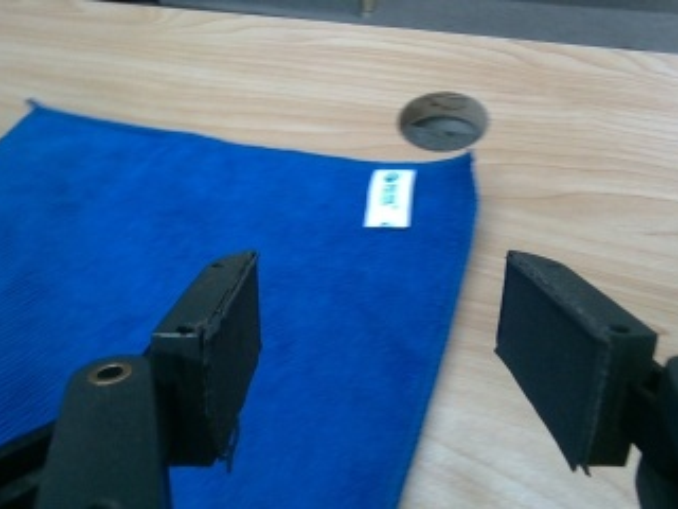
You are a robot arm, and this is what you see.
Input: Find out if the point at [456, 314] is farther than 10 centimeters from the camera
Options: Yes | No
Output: Yes
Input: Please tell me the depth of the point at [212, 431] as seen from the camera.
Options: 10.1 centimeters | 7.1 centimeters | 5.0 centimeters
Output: 7.1 centimeters
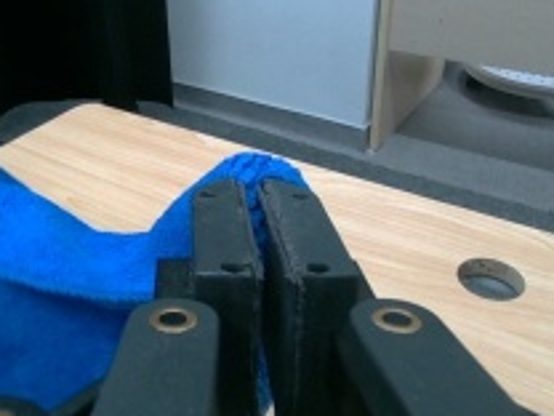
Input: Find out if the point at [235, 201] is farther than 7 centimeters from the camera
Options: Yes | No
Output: Yes
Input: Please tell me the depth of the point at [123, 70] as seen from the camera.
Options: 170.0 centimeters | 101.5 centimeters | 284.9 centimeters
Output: 170.0 centimeters
